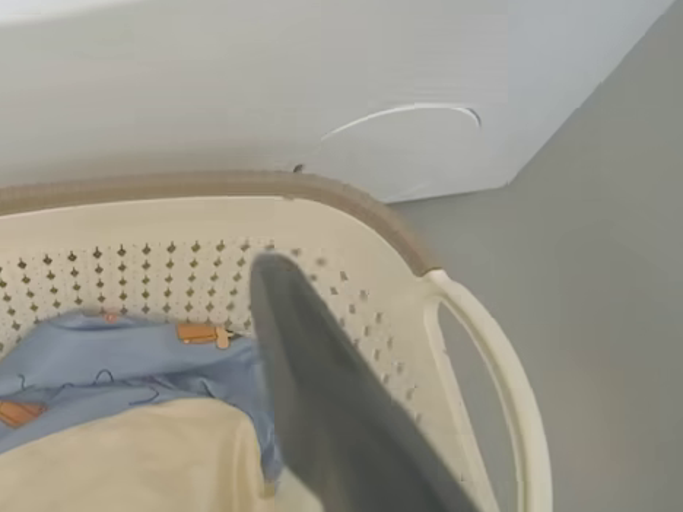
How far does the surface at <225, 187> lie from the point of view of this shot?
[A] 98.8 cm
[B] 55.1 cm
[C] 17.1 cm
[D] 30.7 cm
D
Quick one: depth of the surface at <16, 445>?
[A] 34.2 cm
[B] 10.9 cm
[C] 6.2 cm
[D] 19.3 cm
A
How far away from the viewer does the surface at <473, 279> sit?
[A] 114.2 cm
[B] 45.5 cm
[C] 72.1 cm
B
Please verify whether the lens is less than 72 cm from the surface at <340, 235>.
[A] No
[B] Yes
B
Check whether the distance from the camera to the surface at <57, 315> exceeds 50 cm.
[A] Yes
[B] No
B
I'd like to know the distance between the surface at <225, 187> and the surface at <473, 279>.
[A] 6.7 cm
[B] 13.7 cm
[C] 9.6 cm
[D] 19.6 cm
D
